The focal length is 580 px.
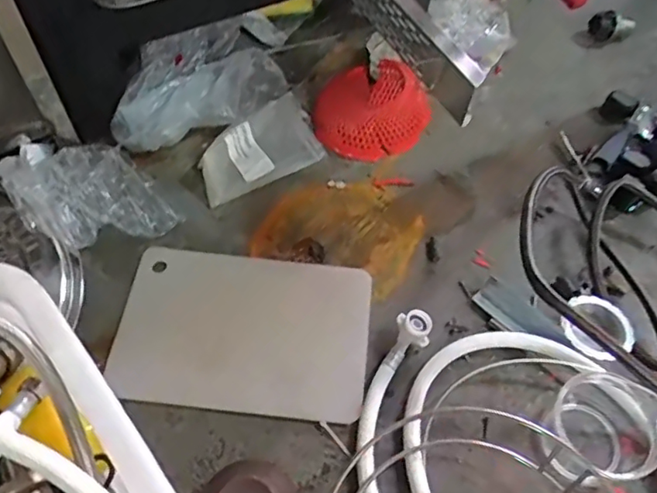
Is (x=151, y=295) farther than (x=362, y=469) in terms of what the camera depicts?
Yes

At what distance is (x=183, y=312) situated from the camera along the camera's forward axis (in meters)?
0.710

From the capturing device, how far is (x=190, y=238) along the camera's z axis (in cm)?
78.0

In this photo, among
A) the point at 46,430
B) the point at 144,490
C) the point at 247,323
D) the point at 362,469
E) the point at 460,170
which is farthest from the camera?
the point at 460,170

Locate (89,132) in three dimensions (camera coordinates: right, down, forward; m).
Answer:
(-0.340, -0.162, 0.824)

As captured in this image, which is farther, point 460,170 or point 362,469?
point 460,170

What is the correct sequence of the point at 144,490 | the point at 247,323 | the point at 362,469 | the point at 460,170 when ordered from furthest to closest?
the point at 460,170 > the point at 247,323 > the point at 362,469 > the point at 144,490

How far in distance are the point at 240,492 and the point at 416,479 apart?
184mm

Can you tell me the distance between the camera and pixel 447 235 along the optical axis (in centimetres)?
78.1

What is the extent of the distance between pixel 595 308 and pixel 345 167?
385mm

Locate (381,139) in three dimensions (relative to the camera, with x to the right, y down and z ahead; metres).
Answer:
(0.078, -0.159, 0.856)

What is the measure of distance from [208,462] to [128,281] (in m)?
0.252

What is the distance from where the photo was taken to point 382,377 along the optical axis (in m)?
0.670

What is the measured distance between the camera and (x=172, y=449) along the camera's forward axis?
2.048 feet

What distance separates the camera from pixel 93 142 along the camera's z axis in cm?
83.2

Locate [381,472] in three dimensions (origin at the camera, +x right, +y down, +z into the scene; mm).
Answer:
(56, 239, 613)

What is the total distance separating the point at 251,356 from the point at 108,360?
17.0 cm

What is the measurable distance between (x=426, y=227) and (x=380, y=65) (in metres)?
0.288

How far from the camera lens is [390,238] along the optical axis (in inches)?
31.02

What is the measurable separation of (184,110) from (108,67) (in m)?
0.135

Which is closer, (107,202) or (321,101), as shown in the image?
(107,202)

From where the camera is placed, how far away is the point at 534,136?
88.4cm

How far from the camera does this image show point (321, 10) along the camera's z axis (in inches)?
39.76
